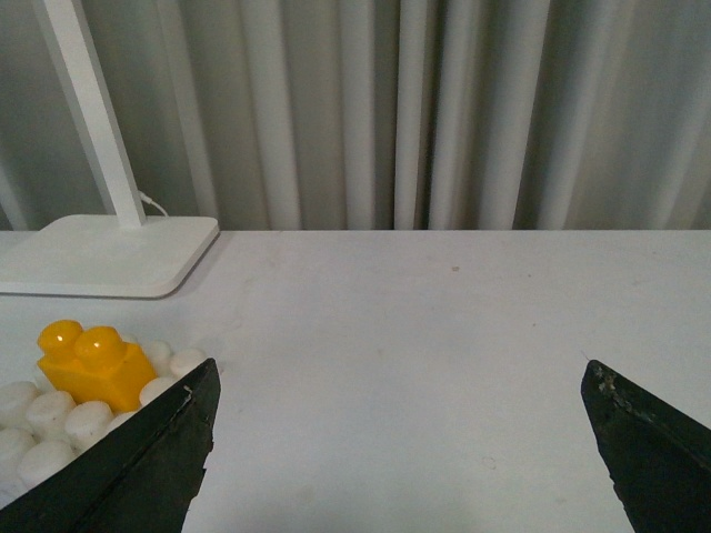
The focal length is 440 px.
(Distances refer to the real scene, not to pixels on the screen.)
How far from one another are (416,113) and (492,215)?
165 mm

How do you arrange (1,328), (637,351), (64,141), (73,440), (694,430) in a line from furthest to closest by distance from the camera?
(64,141)
(1,328)
(637,351)
(73,440)
(694,430)

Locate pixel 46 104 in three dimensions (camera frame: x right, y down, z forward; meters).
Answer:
(-0.388, -0.209, 0.549)

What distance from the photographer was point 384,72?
0.496 m

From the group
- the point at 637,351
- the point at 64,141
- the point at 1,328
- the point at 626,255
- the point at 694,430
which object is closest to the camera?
the point at 694,430

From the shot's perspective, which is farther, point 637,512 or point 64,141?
point 64,141

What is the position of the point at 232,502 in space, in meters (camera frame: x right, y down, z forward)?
(-0.072, 0.135, 0.256)

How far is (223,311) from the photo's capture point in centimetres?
42.1

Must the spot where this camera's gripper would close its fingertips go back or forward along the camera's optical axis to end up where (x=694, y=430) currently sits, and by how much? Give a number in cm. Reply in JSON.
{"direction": "back", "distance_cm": 2.5}

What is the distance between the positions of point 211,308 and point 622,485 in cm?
38.9

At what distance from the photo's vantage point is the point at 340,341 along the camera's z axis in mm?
377

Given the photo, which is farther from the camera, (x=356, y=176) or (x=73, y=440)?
(x=356, y=176)

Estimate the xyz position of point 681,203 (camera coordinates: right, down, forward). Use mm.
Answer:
(408, -86, 549)

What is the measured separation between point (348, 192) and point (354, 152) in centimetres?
5.6

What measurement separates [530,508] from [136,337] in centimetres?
33.2

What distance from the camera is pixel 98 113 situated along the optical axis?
0.464 m

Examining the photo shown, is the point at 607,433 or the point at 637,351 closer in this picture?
the point at 607,433

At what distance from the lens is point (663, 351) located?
1.167 ft

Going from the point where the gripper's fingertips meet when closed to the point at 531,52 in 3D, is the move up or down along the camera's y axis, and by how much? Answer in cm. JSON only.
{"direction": "up", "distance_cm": 25.1}

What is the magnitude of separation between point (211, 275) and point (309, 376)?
196 mm

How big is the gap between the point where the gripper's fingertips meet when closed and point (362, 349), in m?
0.271

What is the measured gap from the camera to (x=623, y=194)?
571 mm

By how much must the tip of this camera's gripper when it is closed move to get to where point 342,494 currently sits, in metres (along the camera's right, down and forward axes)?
(-0.016, 0.109, 0.159)

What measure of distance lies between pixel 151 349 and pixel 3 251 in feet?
1.203

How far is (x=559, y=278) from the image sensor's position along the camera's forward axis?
0.455 metres

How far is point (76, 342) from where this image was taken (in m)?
0.279

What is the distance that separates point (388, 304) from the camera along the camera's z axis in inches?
16.60
